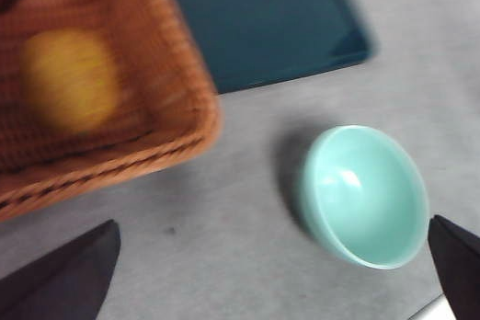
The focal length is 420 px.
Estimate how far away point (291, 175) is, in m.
0.382
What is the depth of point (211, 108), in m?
0.289
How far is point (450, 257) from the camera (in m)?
0.108
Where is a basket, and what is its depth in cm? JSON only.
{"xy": [31, 167], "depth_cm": 27.3}
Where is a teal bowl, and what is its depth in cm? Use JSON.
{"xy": [362, 198], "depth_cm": 40.0}
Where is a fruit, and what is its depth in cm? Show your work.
Pixel: (68, 69)
Opposite edges: (61, 28), (78, 133)
Size in the image = √((78 − 61)² + (133 − 28)²) = 106 px
True size ≈ 7.0 cm
Depth = focal length × true size ÷ size in the image = 420 × 7.0 ÷ 106 = 27.7 cm
